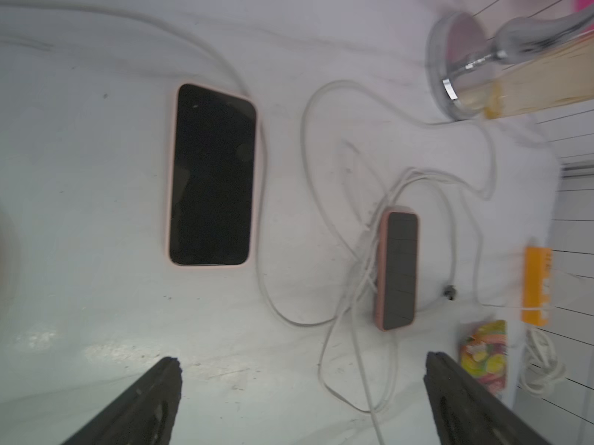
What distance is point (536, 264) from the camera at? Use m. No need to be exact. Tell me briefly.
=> I'd estimate 0.54 meters.
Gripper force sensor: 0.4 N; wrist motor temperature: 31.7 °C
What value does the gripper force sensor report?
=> The gripper force sensor reports 0.4 N.
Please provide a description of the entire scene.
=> A phone with a dark screen lies on a pale, slightly marked surface, with a narrower dark-faced object and loose white cables to its right. A shiny metallic and yellowish object stands at the upper right, while an orange item and a small colourful packet lie near the right edge. Two dark gripper fingers are visible at the bottom of the view.
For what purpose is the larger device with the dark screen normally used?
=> Communication and running applications
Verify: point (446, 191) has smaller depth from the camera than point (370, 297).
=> no
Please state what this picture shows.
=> The picture shows a phone with a dark screen, a narrower pink-edged object with a dark face, and tangled white cables on a pale surface.
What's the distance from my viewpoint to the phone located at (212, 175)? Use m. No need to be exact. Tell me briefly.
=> The camera is 0.22 meters from the phone located at (212, 175).
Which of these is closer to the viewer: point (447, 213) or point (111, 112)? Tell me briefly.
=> That's point (111, 112).
